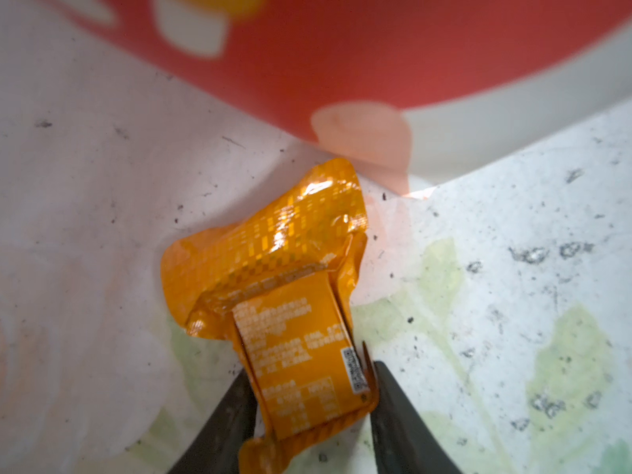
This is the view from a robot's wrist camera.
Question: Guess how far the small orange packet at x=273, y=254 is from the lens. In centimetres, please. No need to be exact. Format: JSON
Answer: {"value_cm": 8}

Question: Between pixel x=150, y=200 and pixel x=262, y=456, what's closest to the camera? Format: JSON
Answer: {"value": "pixel x=262, y=456"}

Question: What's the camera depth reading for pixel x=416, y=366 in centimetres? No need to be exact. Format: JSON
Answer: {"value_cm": 10}

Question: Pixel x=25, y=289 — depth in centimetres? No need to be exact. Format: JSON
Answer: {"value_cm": 10}

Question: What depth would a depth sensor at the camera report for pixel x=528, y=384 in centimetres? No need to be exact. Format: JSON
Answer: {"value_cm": 10}

